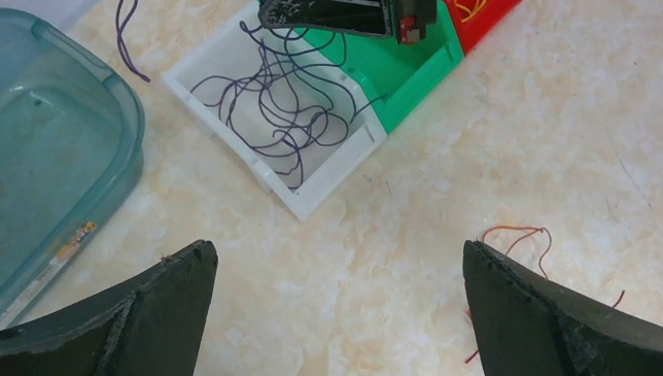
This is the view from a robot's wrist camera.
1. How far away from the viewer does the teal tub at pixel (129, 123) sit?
15.5 in
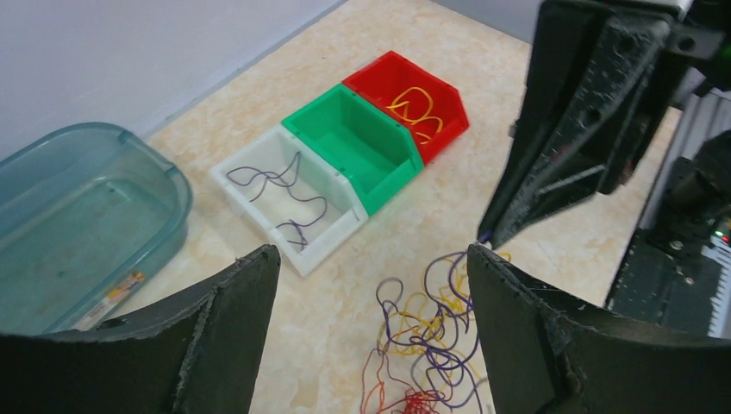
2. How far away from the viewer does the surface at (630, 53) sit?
6.4 in
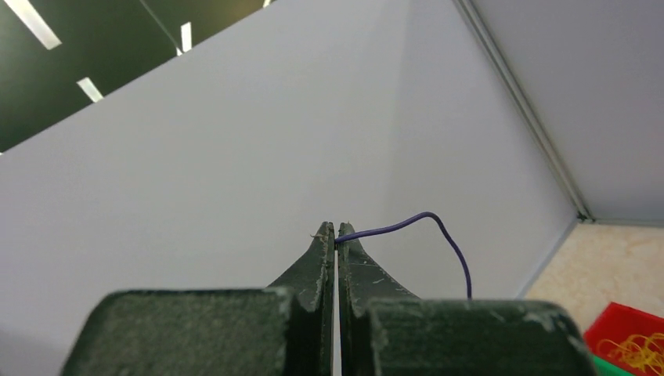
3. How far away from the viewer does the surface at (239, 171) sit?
26.0 in
